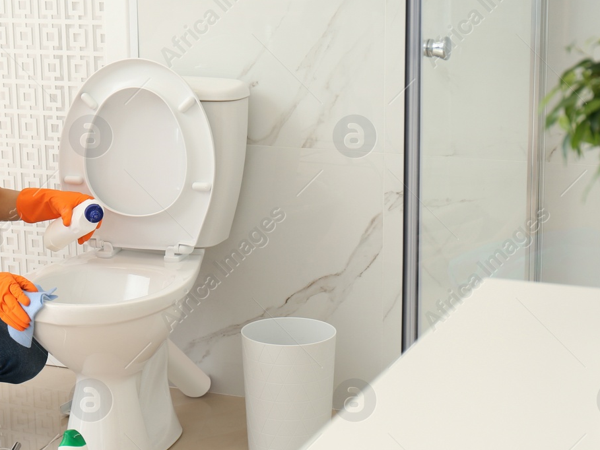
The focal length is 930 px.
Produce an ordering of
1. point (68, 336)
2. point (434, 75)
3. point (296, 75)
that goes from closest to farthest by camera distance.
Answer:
point (434, 75)
point (68, 336)
point (296, 75)

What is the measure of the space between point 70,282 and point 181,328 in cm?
41

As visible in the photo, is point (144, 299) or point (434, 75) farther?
point (144, 299)

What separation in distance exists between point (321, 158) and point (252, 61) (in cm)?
28

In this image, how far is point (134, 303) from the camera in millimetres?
1824

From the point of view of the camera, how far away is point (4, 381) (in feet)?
7.00

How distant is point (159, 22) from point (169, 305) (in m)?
0.73

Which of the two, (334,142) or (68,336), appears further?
(334,142)

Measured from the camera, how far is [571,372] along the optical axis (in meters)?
0.69

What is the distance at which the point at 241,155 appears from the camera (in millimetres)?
2151

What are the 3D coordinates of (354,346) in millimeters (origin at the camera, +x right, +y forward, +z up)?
(129, 2245, -293)

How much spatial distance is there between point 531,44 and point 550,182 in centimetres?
11

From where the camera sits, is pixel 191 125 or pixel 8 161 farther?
pixel 8 161

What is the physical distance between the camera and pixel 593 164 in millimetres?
608

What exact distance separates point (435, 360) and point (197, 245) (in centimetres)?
144

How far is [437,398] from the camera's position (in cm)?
68

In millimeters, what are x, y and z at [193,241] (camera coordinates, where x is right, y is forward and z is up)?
(-243, 2107, -37)

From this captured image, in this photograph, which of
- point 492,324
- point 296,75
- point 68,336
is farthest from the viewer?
point 296,75

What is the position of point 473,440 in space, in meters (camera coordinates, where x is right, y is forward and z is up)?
(0.12, 0.64, -0.15)

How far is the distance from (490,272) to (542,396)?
18 cm

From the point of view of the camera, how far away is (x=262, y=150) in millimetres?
2218

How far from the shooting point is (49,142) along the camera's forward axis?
7.83 feet

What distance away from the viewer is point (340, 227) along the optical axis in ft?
7.21
